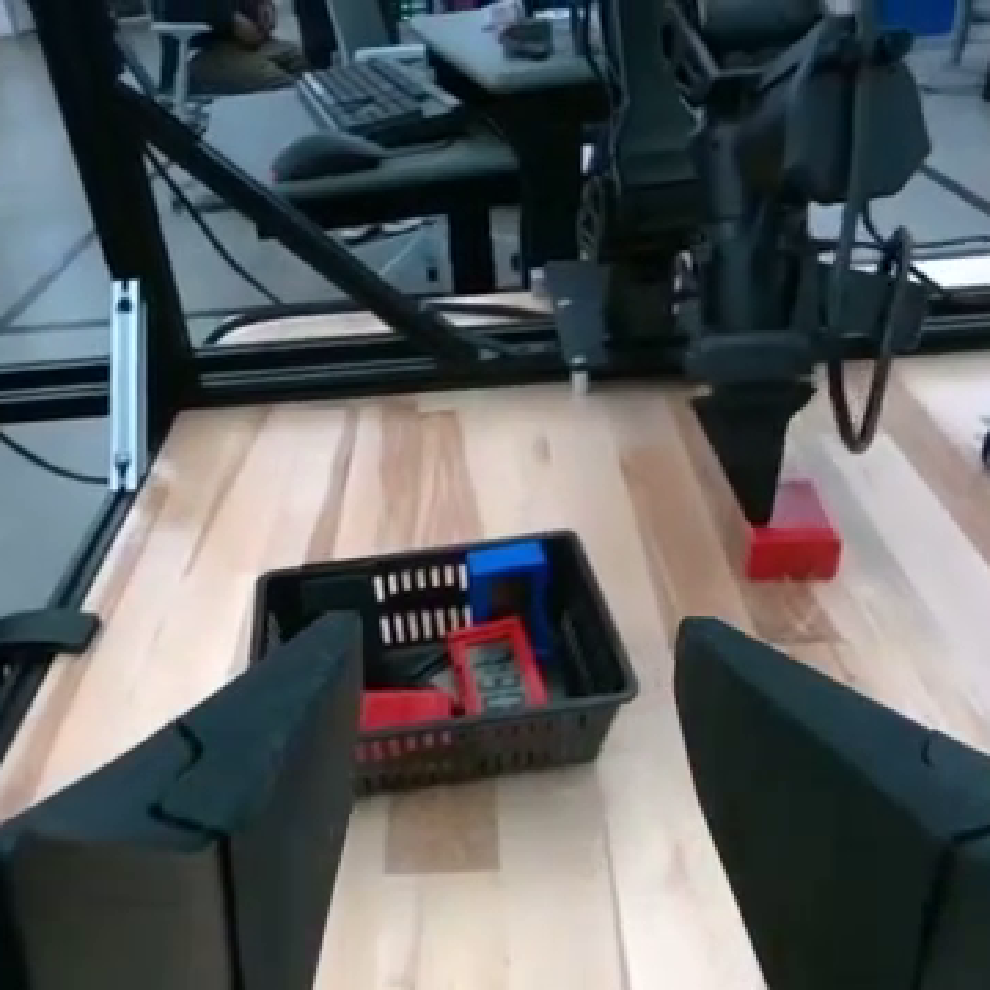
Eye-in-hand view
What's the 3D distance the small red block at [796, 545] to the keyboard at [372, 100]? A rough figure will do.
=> Approx. 895 mm
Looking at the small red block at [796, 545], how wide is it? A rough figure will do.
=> Approx. 41 mm
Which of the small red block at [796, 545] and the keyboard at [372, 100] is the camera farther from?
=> The keyboard
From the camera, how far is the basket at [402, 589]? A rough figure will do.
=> Approx. 435 mm
